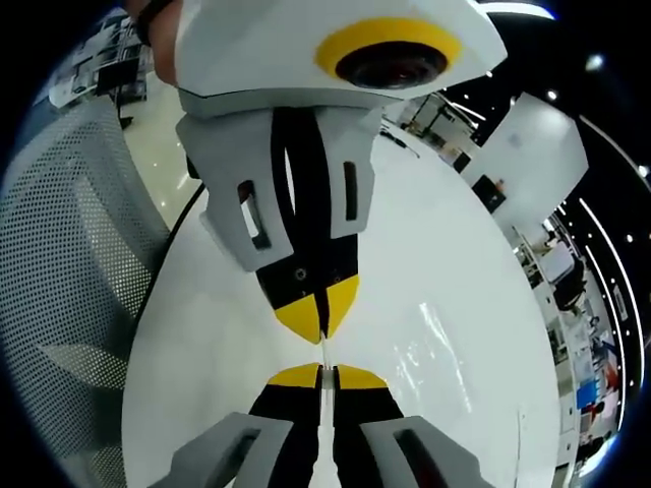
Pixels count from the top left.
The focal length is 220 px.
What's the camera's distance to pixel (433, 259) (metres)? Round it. Maybe 0.35 metres.
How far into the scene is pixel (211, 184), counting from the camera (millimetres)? It's about 61 millimetres away.
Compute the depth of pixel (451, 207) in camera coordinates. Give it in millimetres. Its depth is about 579 millimetres.
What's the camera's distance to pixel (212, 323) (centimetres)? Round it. Estimated at 15 centimetres.
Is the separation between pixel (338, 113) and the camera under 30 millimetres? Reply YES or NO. NO.
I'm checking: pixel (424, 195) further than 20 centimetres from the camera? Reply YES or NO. YES.
